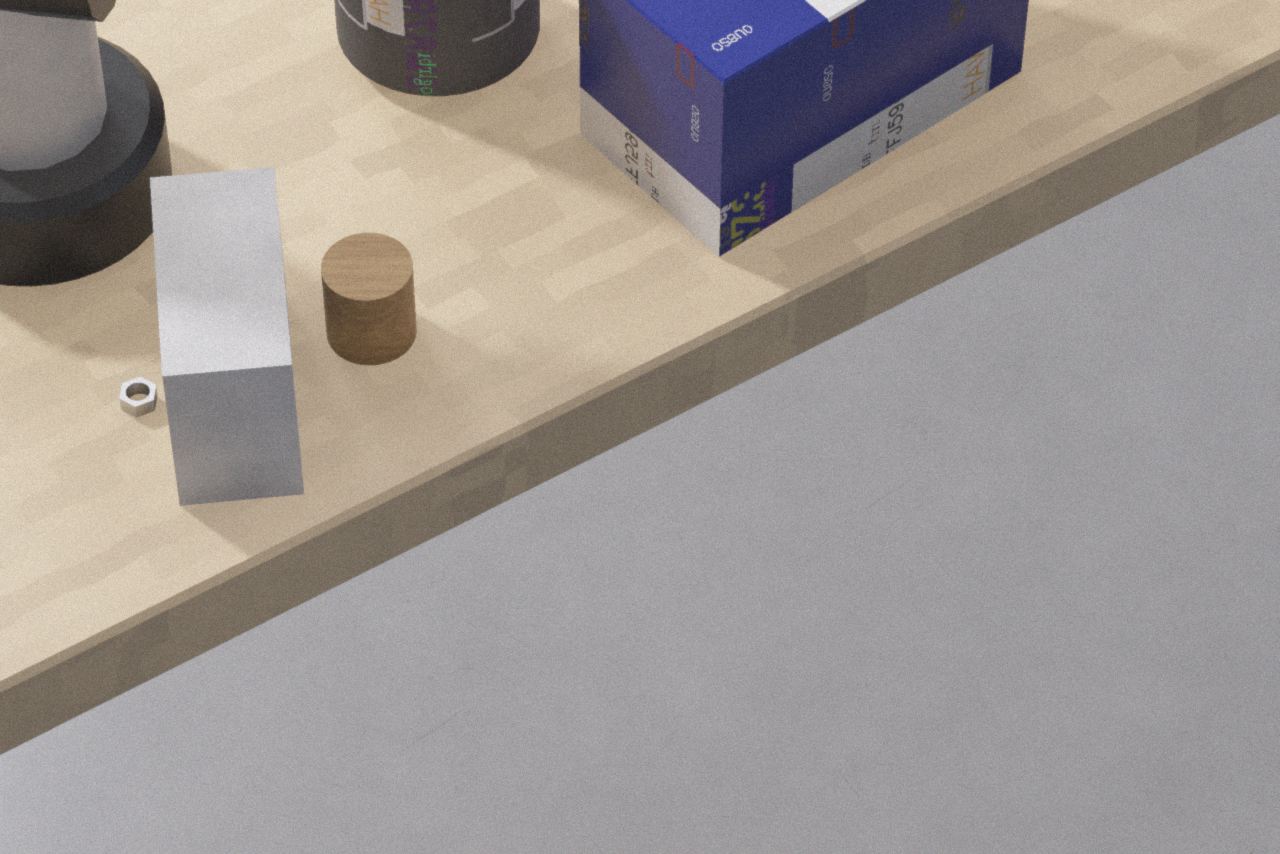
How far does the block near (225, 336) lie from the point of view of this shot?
107.7cm
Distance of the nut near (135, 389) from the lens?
113.5cm
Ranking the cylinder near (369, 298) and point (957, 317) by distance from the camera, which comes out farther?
point (957, 317)
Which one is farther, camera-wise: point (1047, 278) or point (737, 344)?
point (1047, 278)
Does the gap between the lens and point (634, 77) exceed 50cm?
yep
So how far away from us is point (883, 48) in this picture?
115.9cm
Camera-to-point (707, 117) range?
113.3cm
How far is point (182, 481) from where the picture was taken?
110.2cm
